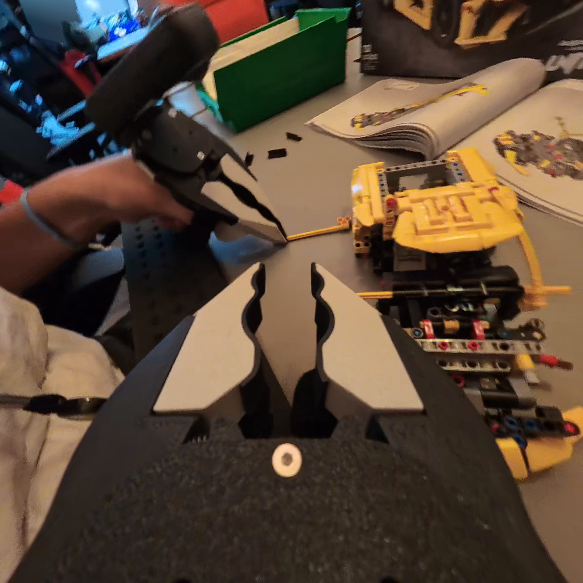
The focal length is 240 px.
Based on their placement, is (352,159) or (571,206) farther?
(352,159)

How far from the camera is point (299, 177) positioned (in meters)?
0.352

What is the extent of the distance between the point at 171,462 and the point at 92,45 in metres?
3.696

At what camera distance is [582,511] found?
120mm

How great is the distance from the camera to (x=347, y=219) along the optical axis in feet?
0.889

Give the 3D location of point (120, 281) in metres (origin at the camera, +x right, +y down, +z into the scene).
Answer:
(-0.265, -0.016, 0.379)

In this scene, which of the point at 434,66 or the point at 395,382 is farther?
the point at 434,66

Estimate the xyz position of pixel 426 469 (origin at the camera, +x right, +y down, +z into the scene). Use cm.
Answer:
(2.7, 3.5, 4.8)

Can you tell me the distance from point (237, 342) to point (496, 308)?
17.8 centimetres

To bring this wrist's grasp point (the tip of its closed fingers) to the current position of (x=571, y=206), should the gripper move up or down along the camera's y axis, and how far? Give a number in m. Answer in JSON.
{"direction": "up", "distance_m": 0.060}

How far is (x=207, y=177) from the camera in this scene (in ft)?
0.797

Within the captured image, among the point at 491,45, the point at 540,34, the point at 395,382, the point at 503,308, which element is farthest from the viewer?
the point at 491,45

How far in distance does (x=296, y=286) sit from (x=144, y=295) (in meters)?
0.157

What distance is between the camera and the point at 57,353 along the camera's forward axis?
0.796ft

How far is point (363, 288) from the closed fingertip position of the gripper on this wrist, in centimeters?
9.7

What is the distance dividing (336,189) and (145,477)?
0.328m

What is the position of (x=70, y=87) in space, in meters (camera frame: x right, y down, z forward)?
(-1.913, -1.766, 2.121)

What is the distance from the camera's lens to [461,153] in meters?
0.224

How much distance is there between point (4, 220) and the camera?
0.819 ft

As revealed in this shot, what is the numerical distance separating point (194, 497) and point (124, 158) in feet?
0.932

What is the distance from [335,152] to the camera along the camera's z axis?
36.9 cm

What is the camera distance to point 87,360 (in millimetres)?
245

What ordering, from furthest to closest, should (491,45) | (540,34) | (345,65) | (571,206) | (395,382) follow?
(345,65)
(491,45)
(540,34)
(571,206)
(395,382)

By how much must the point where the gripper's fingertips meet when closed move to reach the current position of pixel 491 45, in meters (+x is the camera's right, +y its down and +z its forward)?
(0.289, -0.340, 0.200)

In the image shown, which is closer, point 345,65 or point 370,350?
point 370,350

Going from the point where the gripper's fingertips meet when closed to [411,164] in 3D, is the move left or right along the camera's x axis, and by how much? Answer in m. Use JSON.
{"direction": "right", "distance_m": 0.118}

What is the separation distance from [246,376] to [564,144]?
38.3cm
